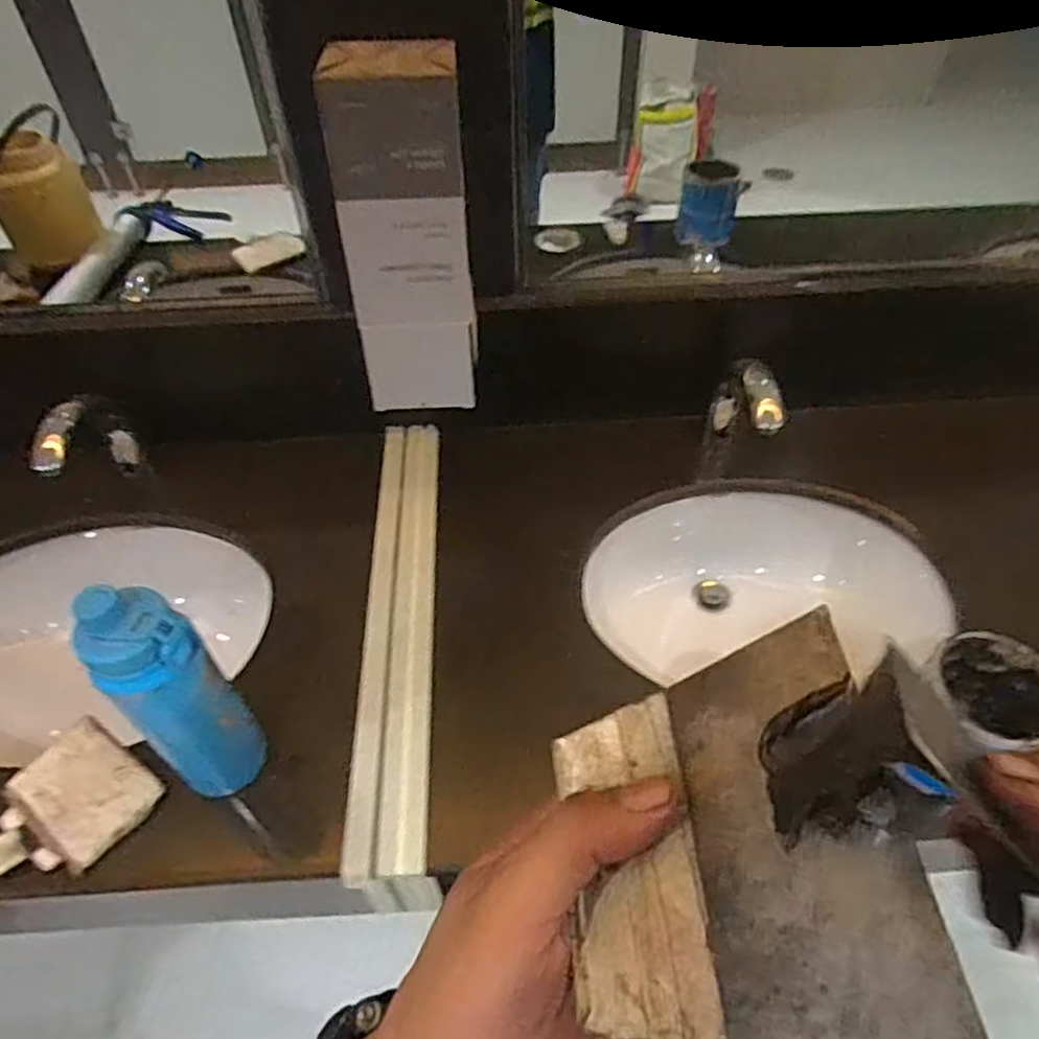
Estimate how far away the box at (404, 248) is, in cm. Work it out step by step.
Endpoints: (383, 42), (411, 410)
Real size ≈ 38.9 cm
Size in pixels = √((411 − 383)² + (410 − 42)²) = 369 px
Focal length ≈ 720 px
Distance from the camera = focal length × real size ÷ size in pixels = 720 × 38.9 ÷ 369 = 75.9 cm
